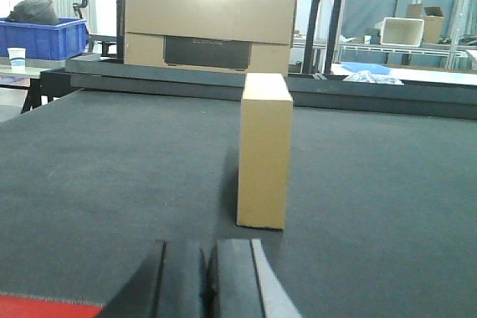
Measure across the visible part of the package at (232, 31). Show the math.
True size ≈ 45.7 cm
Edge pixels: (124, 24), (291, 35)
Size in the image = sqrt((291 - 124)^2 + (35 - 24)^2) = 167 px
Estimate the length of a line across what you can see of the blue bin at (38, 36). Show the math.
True size ≈ 14.3 cm
Edge pixels: (38, 24), (38, 58)
Size in the image = 58 - 24 = 34 px
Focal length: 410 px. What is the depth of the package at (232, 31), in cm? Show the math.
Distance from the camera = focal length * true size / size in the image = 410 * 45.7 / 167 = 112.2 cm
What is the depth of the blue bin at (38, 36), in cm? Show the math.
Distance from the camera = focal length * true size / size in the image = 410 * 14.3 / 34 = 172.4 cm
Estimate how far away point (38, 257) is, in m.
0.394
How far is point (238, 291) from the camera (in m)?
0.089
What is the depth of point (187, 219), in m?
0.481
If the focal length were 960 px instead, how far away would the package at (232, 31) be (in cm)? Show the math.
Distance from the camera = focal length * true size / size in the image = 960 * 45.7 / 167 = 262.7 cm
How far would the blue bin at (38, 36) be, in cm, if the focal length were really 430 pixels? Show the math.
Distance from the camera = focal length * true size / size in the image = 430 * 14.3 / 34 = 180.9 cm
